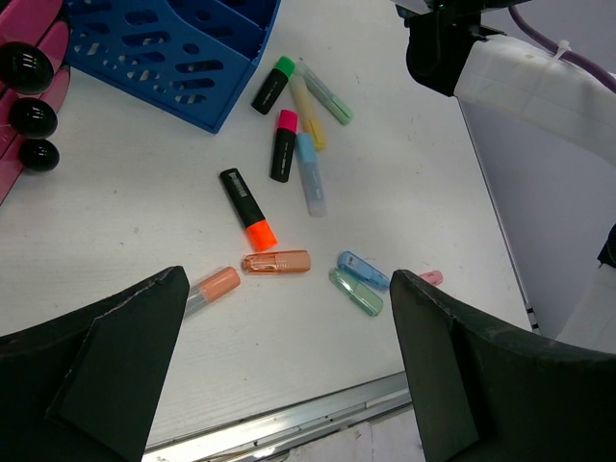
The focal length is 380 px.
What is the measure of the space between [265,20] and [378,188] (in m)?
0.286

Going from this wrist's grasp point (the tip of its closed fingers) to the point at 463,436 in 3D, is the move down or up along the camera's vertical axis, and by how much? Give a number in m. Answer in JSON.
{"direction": "down", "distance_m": 0.028}

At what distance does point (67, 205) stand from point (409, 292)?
0.354 meters

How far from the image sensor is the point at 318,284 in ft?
1.562

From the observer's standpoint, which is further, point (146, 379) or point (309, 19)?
point (309, 19)

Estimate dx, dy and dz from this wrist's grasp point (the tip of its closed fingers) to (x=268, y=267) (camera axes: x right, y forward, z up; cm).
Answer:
(-3.2, 28.7, -2.0)

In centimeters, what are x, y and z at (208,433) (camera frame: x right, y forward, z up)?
(-9.0, 36.4, -19.3)

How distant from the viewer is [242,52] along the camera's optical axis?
403 mm

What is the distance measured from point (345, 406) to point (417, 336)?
1.225 feet

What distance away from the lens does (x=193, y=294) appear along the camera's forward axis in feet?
1.252

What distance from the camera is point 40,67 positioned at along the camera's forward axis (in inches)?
9.21

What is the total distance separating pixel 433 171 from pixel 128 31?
51.6 centimetres

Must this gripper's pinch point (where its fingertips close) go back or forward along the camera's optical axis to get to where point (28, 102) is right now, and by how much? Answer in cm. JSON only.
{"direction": "forward", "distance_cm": 12.3}

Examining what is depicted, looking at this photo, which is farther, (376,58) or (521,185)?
(521,185)

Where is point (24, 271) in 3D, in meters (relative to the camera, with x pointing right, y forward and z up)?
(-0.242, 0.328, -0.033)

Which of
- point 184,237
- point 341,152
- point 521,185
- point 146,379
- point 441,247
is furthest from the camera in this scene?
point 521,185

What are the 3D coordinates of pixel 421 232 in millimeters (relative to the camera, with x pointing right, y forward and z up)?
(192, 603, 4)

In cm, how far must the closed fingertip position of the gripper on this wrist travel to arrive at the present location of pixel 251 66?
27.9

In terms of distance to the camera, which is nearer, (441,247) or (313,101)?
(313,101)

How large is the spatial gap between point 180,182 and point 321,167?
20.4cm

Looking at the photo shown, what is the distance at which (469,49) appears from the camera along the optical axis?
0.344m

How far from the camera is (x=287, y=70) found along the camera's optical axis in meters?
0.541

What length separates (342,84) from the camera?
61.7 cm

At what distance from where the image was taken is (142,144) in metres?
0.416

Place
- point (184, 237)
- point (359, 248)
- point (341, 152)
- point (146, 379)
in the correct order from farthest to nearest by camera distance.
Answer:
1. point (341, 152)
2. point (359, 248)
3. point (184, 237)
4. point (146, 379)

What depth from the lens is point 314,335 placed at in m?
0.451

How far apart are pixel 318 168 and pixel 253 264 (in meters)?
0.173
